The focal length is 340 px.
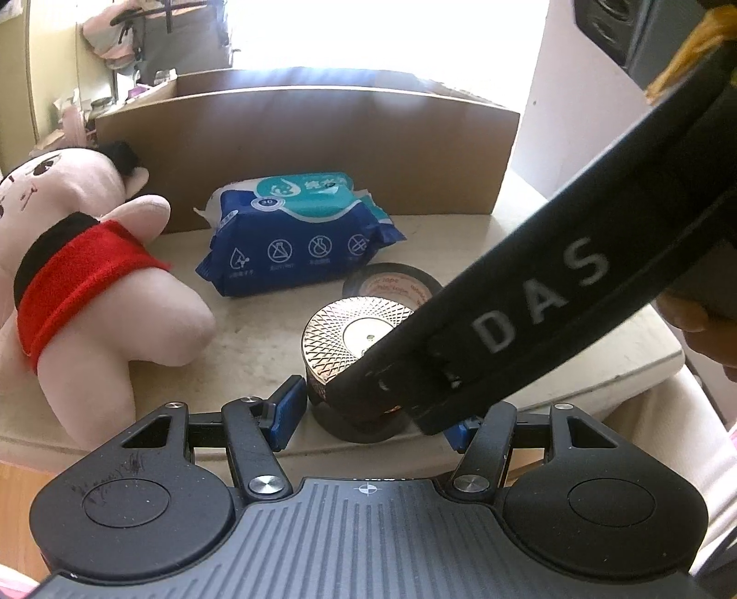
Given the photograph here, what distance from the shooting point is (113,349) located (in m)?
0.14

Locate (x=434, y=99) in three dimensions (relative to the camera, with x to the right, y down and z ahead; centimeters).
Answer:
(4.9, -17.1, 25.1)

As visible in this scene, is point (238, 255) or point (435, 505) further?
point (238, 255)

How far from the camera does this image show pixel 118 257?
0.14 meters

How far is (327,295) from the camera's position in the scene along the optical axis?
9.34 inches

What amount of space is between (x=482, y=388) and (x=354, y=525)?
0.04m

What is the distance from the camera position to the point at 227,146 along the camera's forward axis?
23.3 centimetres

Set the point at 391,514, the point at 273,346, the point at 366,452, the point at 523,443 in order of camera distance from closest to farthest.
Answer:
the point at 391,514, the point at 523,443, the point at 366,452, the point at 273,346

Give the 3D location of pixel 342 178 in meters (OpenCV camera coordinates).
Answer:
(-0.025, -0.097, 0.254)

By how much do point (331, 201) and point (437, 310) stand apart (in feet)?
0.60

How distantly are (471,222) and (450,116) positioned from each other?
110 mm

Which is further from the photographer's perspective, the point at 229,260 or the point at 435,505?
the point at 229,260

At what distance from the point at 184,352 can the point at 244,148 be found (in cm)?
16.8

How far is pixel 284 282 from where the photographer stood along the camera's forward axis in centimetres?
23.1

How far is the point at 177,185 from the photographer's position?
0.797 feet

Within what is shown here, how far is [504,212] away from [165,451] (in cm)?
37.8

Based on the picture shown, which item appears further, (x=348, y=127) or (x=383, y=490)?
(x=348, y=127)

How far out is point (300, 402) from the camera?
129 millimetres

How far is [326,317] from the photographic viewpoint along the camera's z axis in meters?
0.14

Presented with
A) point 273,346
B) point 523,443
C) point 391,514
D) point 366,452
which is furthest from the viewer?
point 273,346

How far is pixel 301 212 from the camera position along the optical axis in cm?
21.3

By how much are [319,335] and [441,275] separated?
0.15 metres

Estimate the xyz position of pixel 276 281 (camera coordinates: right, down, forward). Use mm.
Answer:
(-67, -15, 228)
